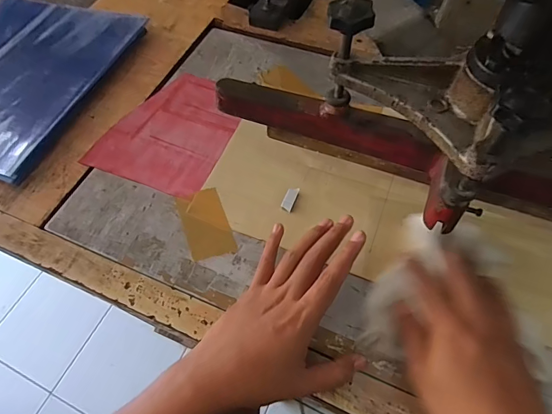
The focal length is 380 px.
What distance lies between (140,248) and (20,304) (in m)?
1.19

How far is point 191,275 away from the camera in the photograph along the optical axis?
38.5cm

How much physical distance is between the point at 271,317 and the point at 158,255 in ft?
0.49

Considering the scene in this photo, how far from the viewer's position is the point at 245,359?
299 millimetres

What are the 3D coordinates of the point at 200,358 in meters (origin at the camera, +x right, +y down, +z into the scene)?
(-0.062, 0.124, 0.313)

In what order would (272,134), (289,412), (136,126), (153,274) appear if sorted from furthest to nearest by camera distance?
(289,412)
(136,126)
(272,134)
(153,274)

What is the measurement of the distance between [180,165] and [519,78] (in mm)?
342

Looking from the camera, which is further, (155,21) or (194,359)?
(155,21)

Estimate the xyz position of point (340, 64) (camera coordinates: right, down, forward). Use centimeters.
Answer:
(5.3, -11.8, 32.2)

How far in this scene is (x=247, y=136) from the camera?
0.48 meters

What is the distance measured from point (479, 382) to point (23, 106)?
0.57 m

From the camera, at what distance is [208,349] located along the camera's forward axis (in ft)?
1.04

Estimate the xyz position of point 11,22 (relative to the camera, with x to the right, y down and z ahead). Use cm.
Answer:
(-42.5, -29.6, 59.8)

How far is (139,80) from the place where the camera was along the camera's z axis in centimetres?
54.3

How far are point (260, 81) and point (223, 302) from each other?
32.2 centimetres

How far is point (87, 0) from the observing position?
0.68 m

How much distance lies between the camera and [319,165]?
45.8 centimetres

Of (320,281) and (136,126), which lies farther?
(136,126)

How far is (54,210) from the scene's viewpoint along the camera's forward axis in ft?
1.40

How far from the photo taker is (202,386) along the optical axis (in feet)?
0.97

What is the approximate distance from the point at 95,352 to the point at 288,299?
45.00 inches

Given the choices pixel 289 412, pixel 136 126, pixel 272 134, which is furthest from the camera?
pixel 289 412

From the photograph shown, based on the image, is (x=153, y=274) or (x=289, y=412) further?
(x=289, y=412)
